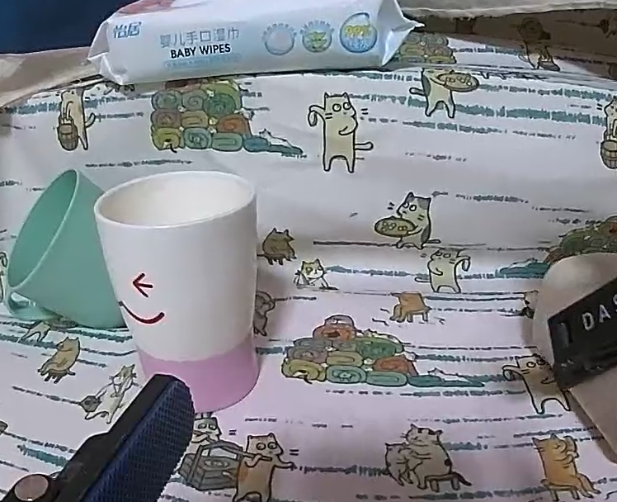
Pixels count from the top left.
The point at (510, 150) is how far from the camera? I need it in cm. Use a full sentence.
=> The range from the camera to the point at (510, 150) is 31.0 cm.
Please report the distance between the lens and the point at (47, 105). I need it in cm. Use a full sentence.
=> The point at (47, 105) is at a depth of 33.4 cm.
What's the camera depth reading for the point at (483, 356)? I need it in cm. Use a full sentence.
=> The distance from the camera to the point at (483, 356) is 28.0 cm.
